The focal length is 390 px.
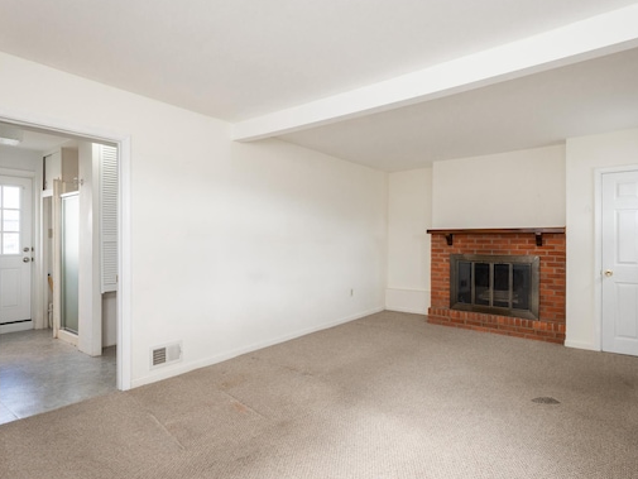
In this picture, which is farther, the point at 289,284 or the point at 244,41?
the point at 289,284

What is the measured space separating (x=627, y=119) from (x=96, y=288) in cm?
569

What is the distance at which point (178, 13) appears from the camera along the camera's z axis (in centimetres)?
213

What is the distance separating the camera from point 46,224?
5.59m

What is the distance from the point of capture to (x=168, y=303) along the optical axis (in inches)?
140

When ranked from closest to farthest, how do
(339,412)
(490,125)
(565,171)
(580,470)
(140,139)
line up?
(580,470)
(339,412)
(140,139)
(490,125)
(565,171)

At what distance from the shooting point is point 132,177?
3.31 meters

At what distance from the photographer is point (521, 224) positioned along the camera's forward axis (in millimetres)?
5173

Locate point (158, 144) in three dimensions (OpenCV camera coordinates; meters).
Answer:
(-1.40, -0.83, 3.49)

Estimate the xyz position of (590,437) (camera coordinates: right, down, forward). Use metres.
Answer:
(1.67, 1.22, 2.37)

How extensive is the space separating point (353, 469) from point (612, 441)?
5.26 ft

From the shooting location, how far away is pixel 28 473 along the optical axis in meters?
2.12

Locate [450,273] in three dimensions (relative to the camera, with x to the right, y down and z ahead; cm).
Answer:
(191, 50, 567)

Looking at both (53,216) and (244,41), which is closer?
(244,41)

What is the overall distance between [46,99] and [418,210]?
16.6 feet

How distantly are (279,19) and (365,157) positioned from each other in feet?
11.5

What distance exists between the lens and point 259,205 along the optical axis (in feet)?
14.5

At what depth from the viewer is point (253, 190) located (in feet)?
14.3

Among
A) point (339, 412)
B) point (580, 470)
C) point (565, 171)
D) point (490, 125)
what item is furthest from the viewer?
point (565, 171)

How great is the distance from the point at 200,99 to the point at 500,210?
13.4ft

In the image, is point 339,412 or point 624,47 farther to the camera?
point 339,412

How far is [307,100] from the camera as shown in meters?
3.42

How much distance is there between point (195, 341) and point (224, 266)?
0.78 meters
